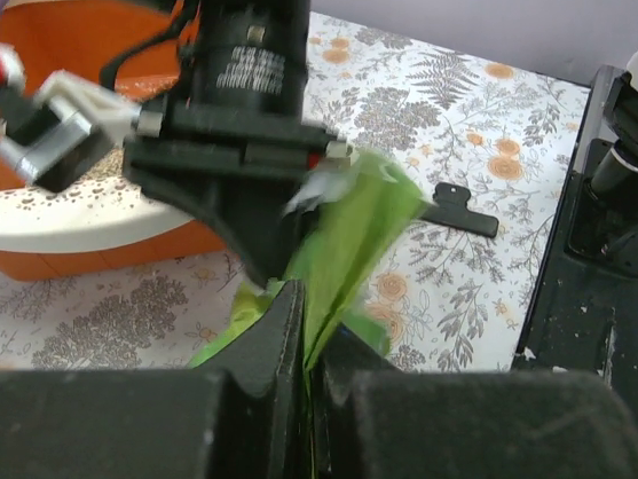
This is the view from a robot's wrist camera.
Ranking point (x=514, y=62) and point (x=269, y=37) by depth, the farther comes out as point (x=514, y=62).
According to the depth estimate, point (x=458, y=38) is 72 cm from the camera.
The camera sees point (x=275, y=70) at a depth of 20 cm.
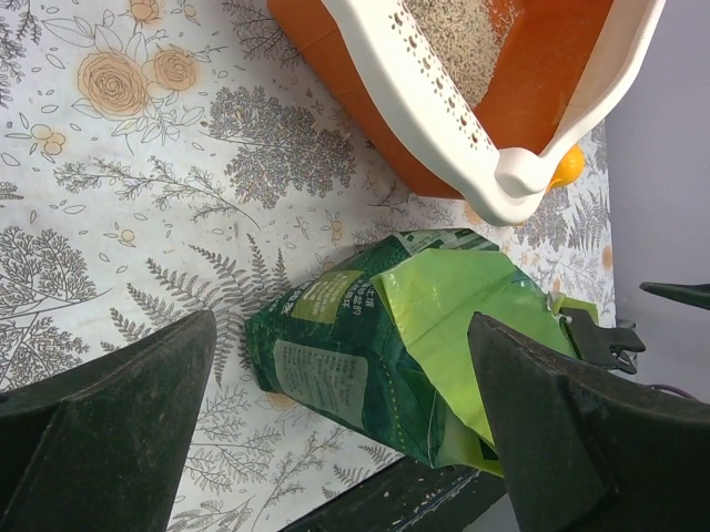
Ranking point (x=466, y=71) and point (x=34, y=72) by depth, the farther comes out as point (x=466, y=71).
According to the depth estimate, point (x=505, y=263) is 27 cm from the camera.
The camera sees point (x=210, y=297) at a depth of 30 cm.
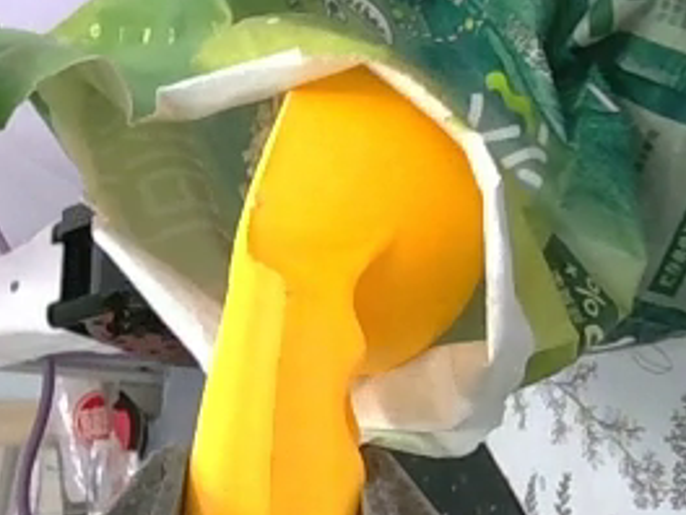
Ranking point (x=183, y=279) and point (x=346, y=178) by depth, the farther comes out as point (x=183, y=279).
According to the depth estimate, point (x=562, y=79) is 25 cm from the camera.
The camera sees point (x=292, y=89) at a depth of 20 cm.
